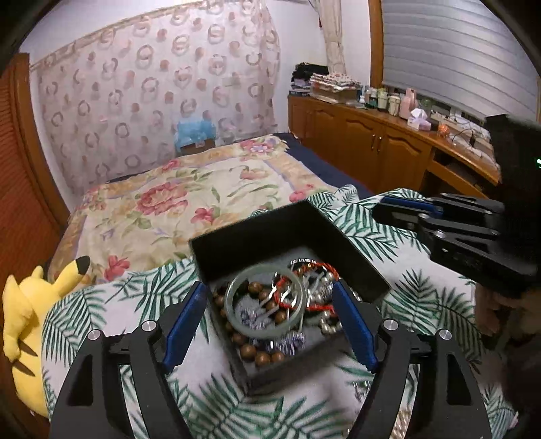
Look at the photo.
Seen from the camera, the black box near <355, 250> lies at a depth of 16.8 cm.
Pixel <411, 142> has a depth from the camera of 92.9 cm.
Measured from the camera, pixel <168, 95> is 136.0 cm away.
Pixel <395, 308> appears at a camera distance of 17.9 cm.
